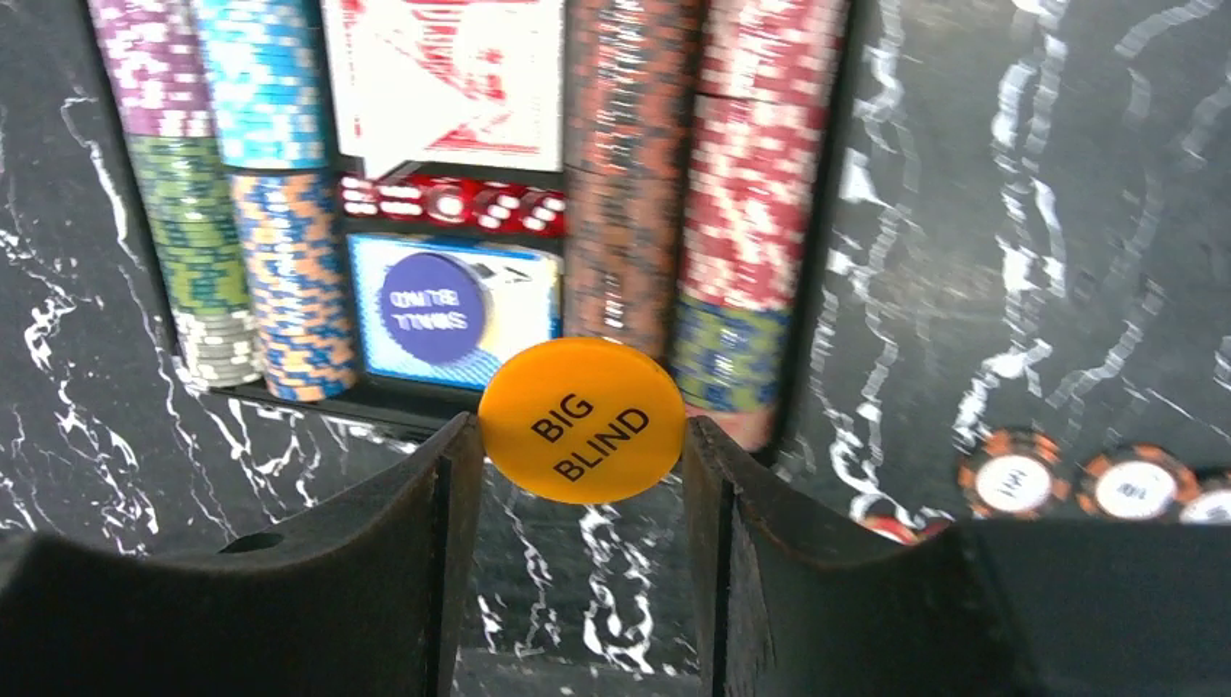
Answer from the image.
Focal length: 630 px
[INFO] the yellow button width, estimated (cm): 5
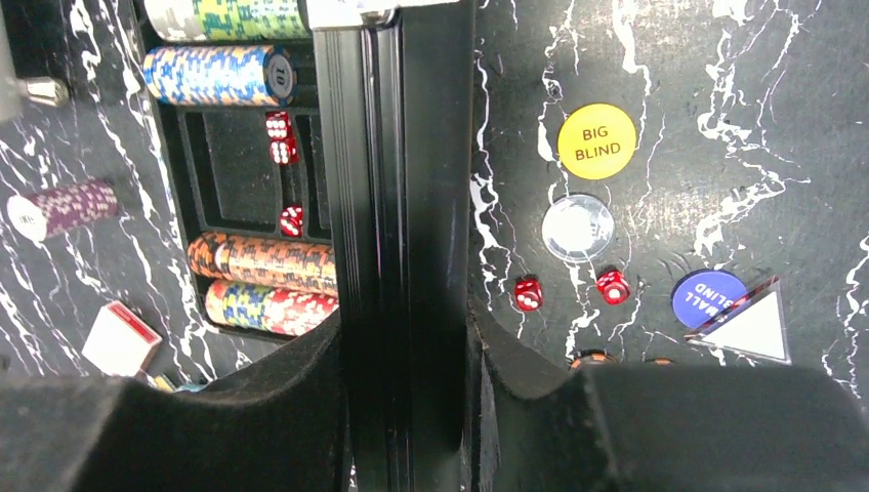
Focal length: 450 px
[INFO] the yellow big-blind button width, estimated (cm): 5
